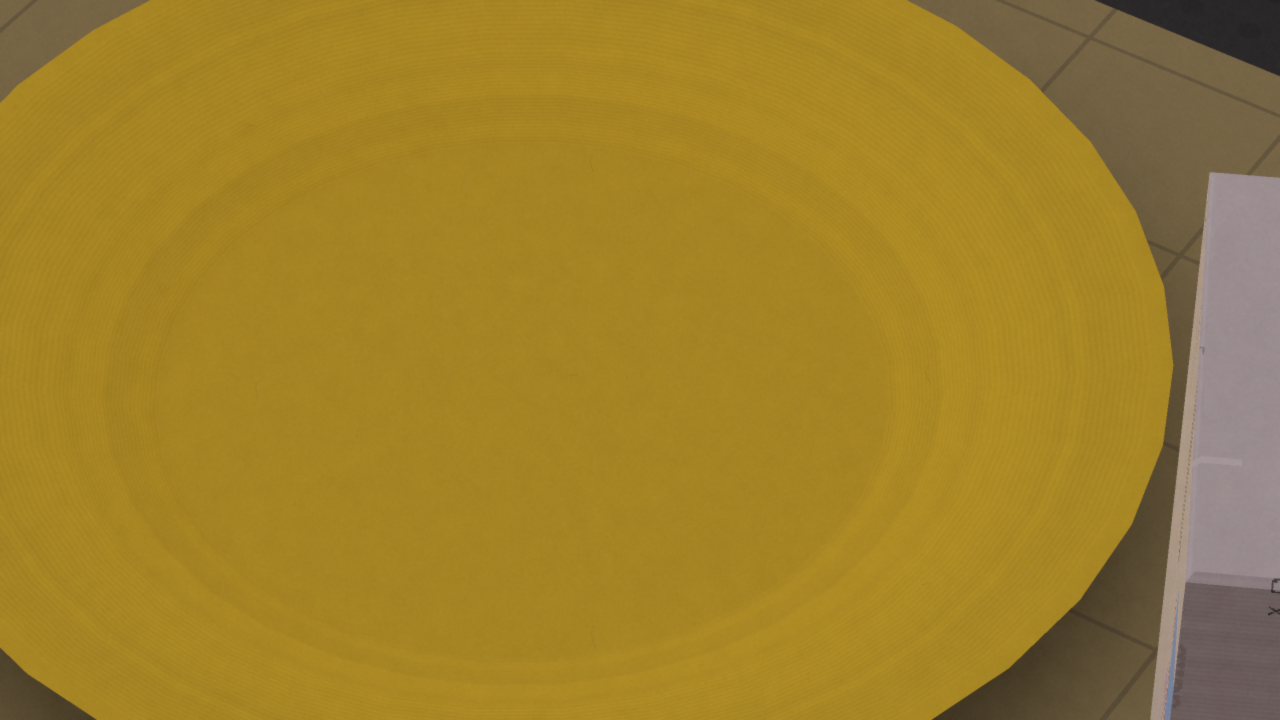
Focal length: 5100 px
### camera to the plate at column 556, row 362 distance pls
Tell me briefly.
Roughly 76.8 cm from the viewpoint.

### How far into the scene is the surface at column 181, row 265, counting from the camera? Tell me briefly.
Depth: 78.1 cm.

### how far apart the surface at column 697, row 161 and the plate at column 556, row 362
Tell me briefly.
roughly 4.9 cm

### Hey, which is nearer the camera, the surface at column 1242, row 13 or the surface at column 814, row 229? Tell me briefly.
the surface at column 814, row 229

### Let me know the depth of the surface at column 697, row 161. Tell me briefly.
Somewhere near 79.9 cm.

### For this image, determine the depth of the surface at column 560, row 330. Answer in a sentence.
The depth is 77.3 cm.

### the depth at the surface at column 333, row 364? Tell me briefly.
76.8 cm.

